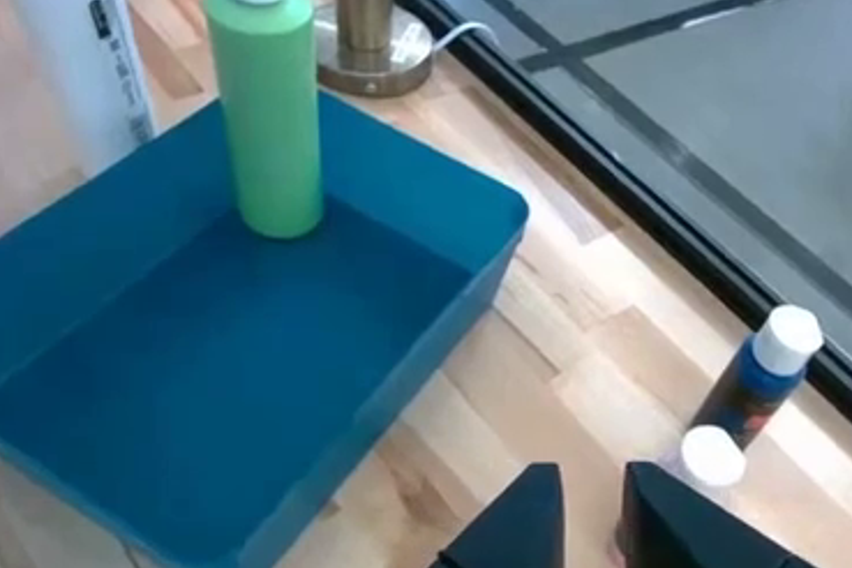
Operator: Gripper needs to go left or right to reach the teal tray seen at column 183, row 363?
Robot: left
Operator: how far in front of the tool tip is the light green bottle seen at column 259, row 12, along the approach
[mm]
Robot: roughly 286 mm
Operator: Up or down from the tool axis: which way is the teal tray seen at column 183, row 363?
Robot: down
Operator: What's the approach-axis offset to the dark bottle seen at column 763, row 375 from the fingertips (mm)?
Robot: roughly 243 mm
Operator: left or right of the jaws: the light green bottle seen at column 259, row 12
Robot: left
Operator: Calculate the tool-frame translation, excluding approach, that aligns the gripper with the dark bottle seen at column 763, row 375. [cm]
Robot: right 9.8 cm, then down 7.3 cm
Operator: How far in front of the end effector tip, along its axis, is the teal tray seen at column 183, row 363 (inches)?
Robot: roughly 10.7 in
